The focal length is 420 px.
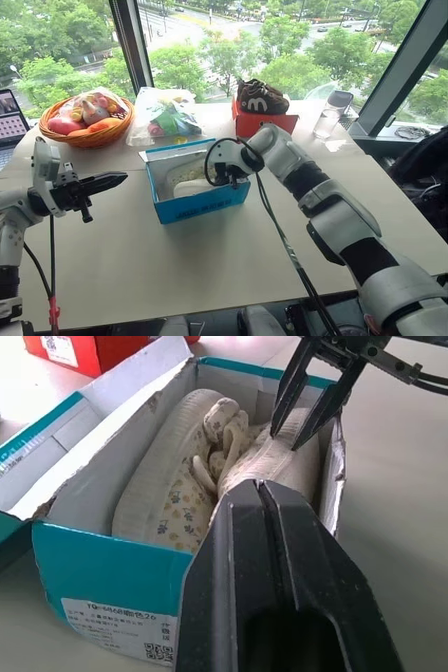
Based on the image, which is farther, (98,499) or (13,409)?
(13,409)

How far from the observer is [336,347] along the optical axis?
0.803 feet

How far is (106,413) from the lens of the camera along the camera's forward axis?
0.398m

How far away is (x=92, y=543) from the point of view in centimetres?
17.9

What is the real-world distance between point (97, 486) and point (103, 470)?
0.033 feet

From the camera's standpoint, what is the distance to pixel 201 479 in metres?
0.262

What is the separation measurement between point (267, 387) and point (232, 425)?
70 mm

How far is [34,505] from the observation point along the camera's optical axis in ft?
0.622

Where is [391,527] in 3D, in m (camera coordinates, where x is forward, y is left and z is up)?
(0.323, -0.129, -0.018)

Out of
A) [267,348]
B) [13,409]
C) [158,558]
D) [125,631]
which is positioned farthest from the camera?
[267,348]

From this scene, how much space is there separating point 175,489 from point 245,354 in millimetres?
392

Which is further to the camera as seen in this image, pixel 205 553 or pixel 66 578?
pixel 66 578

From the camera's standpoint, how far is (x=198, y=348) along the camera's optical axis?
58.4 cm

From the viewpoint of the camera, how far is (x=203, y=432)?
27.7 cm

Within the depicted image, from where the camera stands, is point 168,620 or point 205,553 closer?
point 205,553

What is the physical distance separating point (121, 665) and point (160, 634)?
4.0 centimetres

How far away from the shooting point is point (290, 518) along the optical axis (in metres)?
0.074

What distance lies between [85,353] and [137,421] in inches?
10.43

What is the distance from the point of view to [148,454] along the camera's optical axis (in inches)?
10.26

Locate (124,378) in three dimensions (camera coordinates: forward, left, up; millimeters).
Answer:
(368, 91, 113)

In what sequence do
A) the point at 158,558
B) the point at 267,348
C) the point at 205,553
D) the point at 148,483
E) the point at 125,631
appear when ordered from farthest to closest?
the point at 267,348
the point at 148,483
the point at 125,631
the point at 158,558
the point at 205,553

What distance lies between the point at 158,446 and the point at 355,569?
214mm

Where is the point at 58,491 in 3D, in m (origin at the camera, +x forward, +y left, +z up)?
(0.194, 0.078, 0.006)
